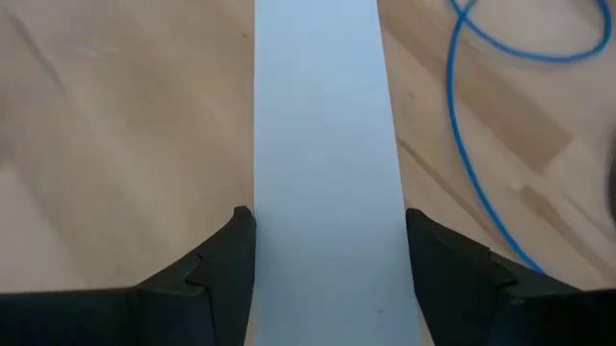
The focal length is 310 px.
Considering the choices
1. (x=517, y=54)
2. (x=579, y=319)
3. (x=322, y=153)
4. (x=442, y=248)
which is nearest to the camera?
(x=579, y=319)

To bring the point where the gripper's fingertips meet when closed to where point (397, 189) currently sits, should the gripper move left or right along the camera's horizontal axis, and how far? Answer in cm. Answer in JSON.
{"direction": "right", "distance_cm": 2.1}

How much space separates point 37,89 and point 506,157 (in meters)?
0.23

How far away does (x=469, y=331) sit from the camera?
0.227 feet

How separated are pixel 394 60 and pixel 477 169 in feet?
0.23

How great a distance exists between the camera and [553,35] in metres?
0.17

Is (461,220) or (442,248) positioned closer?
(442,248)

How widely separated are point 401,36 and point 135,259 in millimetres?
171

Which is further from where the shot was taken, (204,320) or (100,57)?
(100,57)

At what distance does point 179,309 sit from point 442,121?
146 millimetres

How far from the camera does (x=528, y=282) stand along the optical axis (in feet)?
0.20

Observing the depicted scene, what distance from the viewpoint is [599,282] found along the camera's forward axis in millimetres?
136

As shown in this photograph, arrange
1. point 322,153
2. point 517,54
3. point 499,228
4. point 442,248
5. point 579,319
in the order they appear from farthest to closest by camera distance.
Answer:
point 517,54, point 499,228, point 322,153, point 442,248, point 579,319

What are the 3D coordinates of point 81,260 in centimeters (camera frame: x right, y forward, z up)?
(-9.6, 13.2, -3.7)

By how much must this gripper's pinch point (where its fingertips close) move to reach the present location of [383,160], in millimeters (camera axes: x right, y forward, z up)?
(17, 0, 23)

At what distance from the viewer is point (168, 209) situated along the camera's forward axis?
0.14 metres

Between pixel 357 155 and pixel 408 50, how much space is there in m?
0.09

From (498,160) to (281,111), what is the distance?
0.359ft

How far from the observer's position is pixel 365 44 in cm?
12.2

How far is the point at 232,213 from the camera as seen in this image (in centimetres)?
14.0

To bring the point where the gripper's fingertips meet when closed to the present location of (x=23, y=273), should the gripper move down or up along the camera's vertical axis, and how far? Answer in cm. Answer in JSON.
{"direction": "down", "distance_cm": 2.4}

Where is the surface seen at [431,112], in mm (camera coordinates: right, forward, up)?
(63, 156, 31)

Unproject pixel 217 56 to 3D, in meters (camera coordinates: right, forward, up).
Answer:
(-0.046, 0.160, 0.061)

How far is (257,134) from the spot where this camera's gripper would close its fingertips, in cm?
4.3

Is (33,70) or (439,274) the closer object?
(439,274)

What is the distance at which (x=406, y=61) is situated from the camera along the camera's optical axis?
16.3cm

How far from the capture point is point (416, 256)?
9.3 cm
